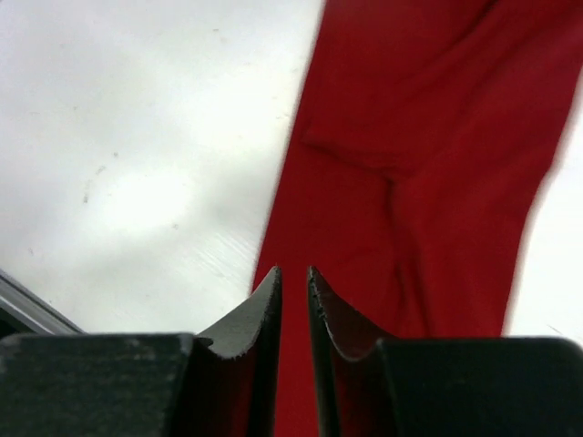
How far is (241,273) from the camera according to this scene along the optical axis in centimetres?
34.0

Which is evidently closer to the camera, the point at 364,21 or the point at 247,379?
the point at 247,379

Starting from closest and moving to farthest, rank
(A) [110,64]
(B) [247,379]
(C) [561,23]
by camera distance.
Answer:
(B) [247,379], (C) [561,23], (A) [110,64]

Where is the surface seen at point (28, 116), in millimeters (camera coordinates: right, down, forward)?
(-268, -106, 350)

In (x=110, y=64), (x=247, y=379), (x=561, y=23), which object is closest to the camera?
(x=247, y=379)

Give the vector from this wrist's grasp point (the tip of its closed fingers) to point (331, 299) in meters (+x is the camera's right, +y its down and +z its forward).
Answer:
(0.011, 0.004, -0.045)

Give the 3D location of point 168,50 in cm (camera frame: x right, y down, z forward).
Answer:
(-12.2, -16.2, 33.1)

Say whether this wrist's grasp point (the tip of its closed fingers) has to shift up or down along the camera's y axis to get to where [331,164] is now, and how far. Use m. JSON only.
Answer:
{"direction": "up", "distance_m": 0.071}

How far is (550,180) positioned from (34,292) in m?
0.505

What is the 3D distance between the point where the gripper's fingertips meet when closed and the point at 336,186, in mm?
181

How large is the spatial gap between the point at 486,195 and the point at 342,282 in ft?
0.480

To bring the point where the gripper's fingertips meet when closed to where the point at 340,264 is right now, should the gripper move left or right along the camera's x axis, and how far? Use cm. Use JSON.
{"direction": "right", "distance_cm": 3.9}

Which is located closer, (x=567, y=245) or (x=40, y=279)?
(x=567, y=245)

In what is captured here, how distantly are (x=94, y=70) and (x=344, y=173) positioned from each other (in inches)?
10.18

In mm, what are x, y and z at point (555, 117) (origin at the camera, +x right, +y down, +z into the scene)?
(217, -90, 299)

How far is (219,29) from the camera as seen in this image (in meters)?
0.325

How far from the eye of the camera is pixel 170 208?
342 mm

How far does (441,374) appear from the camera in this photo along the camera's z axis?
33mm

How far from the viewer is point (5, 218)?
361 mm

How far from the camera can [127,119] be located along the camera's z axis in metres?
0.340

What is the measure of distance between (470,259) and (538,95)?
0.149 metres

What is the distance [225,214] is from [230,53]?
148 millimetres

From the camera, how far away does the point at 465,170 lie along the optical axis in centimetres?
30.8

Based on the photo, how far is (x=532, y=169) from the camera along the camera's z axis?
305 mm

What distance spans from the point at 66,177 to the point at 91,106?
74mm

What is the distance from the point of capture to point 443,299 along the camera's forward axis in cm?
31.7
